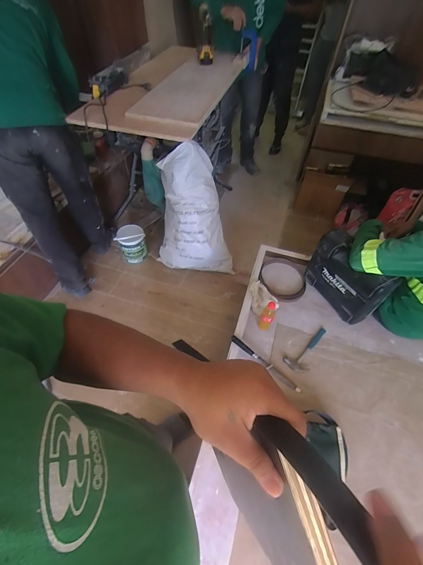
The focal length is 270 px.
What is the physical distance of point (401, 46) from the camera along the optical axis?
1.469 metres

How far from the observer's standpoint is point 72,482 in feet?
0.630

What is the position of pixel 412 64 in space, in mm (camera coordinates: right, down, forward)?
(1133, -1224, 1494)

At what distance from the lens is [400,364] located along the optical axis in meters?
1.075

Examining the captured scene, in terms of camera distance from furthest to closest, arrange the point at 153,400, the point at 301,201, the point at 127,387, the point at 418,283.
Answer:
the point at 301,201, the point at 153,400, the point at 418,283, the point at 127,387

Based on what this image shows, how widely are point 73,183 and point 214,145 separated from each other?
2.752 ft

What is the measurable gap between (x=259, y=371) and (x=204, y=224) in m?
1.347

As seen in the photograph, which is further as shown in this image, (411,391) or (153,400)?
(153,400)

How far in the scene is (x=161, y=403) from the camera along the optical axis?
4.312 ft

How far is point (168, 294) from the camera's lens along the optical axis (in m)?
1.701

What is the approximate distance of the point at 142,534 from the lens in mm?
235

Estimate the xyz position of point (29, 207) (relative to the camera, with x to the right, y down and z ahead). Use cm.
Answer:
(-89.9, -37.2, 131.2)

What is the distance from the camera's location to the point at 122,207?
2.002 meters

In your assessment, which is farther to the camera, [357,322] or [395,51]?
[395,51]

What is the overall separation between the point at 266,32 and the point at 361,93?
81.0 cm

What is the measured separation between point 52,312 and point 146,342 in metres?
0.121

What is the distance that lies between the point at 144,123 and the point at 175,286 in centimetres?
91.4

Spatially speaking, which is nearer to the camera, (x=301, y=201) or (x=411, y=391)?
(x=411, y=391)

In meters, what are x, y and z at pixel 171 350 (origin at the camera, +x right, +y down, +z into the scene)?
(-0.047, 0.079, 0.310)

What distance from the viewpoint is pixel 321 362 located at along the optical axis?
3.514 ft

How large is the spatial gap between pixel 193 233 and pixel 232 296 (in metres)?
0.448

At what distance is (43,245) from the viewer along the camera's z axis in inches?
55.94

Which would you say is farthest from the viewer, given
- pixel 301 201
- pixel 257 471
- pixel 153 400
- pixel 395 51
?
pixel 301 201
